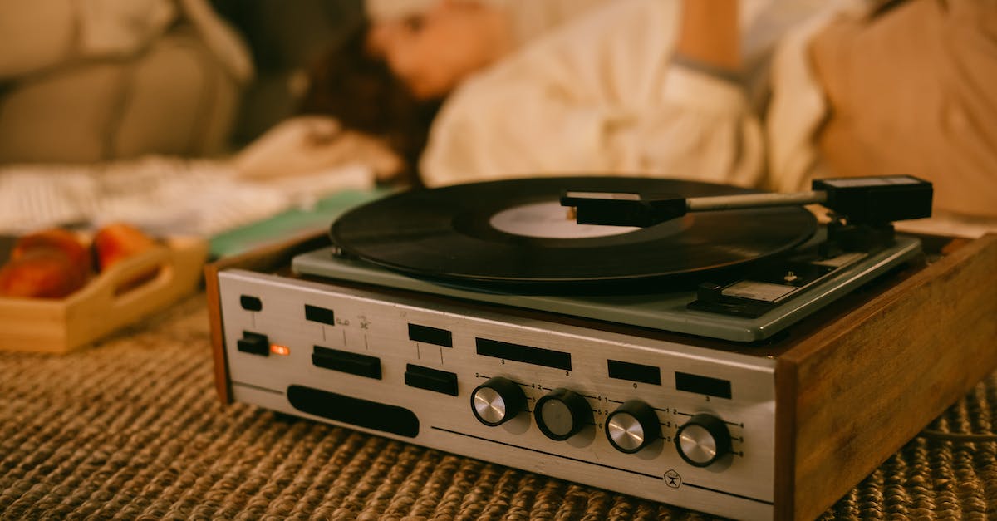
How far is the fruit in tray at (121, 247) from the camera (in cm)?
117.8
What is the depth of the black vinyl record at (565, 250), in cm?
69.9
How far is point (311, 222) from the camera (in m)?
1.414
